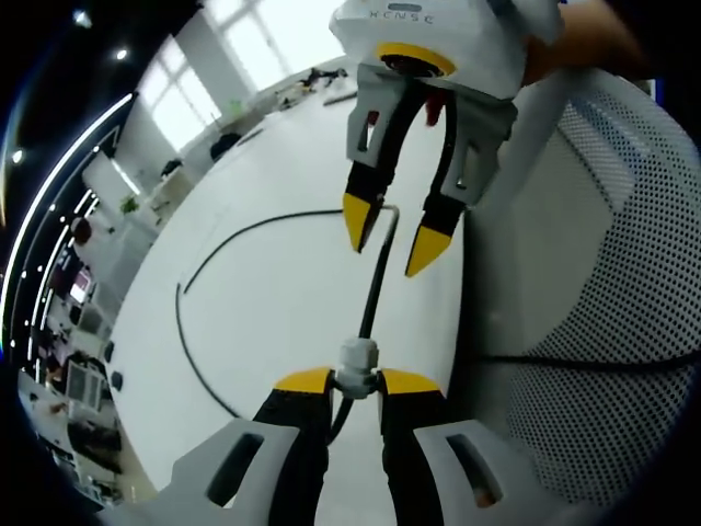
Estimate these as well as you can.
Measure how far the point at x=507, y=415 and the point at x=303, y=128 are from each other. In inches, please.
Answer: 35.7 inches
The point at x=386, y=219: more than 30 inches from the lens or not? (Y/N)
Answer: N
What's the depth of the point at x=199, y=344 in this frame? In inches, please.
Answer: 12.3 inches
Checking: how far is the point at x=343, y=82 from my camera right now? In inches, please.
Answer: 40.7 inches
